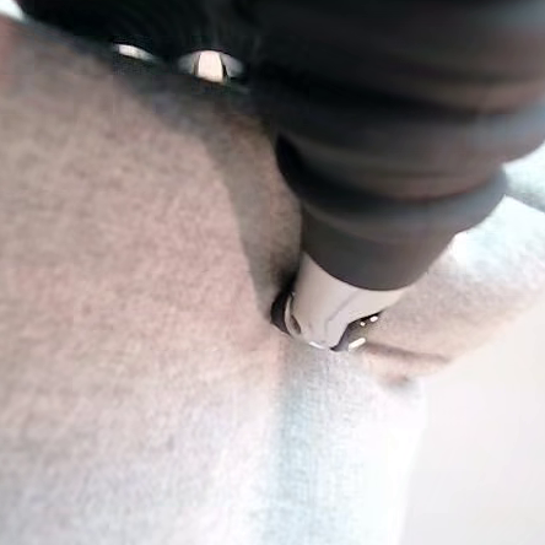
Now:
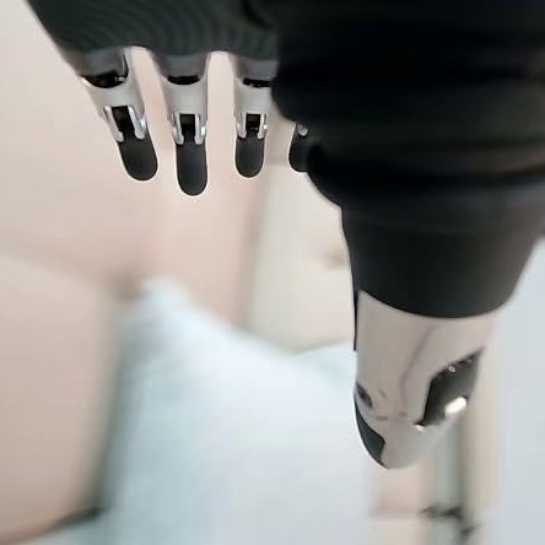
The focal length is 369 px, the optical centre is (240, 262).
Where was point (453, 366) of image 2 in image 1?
on the gripper
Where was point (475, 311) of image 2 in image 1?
on the gripper
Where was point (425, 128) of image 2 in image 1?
on the gripper
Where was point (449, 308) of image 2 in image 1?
on the gripper
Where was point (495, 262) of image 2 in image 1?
on the gripper
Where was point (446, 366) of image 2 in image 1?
on the gripper
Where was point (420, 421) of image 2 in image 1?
on the gripper
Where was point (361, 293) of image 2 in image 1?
on the gripper
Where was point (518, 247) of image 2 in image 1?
on the gripper
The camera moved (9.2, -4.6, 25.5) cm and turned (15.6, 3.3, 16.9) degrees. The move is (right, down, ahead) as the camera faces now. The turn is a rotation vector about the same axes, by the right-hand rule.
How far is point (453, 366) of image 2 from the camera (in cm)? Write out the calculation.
Match in image 1: it moves with the camera, so can't triangulate
Estimated depth ≈ 7.2 cm
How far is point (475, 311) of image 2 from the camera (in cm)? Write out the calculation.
Match in image 1: it moves with the camera, so can't triangulate
Estimated depth ≈ 6.2 cm
